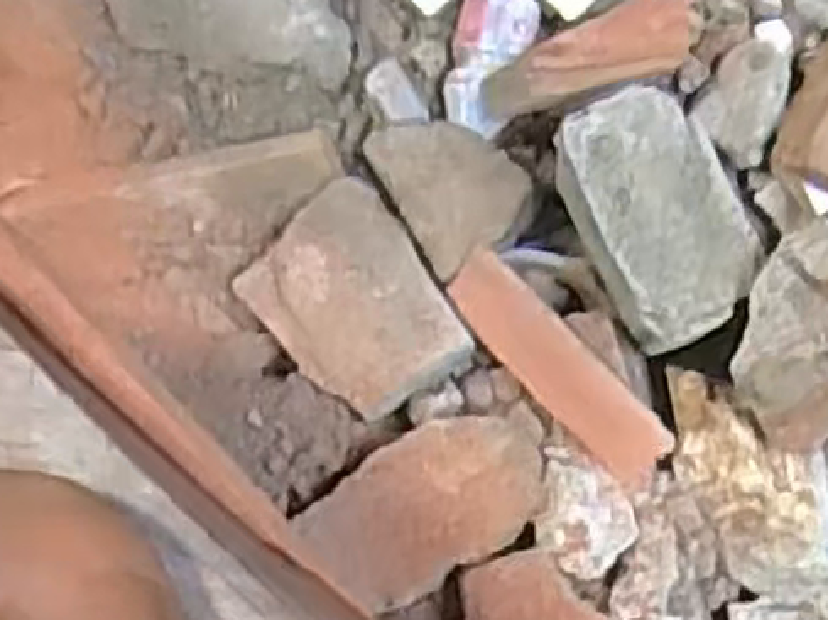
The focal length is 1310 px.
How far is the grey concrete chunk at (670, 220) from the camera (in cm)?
60.6
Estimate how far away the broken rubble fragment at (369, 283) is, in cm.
62.9
